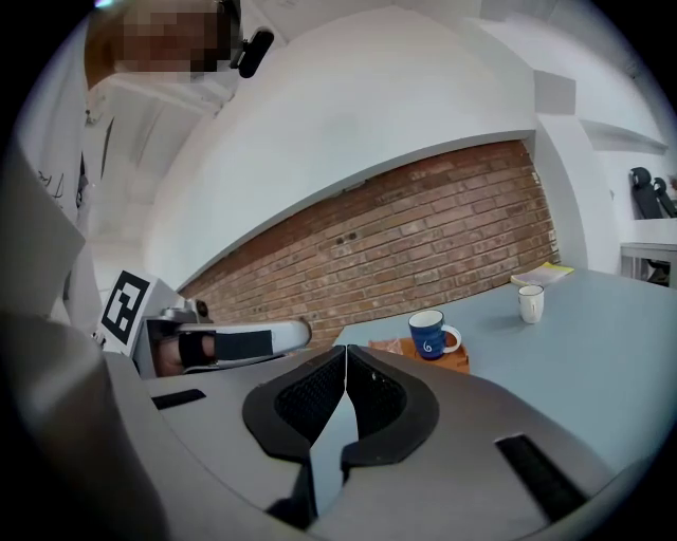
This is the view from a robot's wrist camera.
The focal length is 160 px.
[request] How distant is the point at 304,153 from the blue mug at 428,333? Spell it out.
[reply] eighty-five centimetres
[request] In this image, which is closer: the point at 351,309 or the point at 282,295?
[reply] the point at 351,309
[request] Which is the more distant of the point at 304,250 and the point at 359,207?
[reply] the point at 304,250
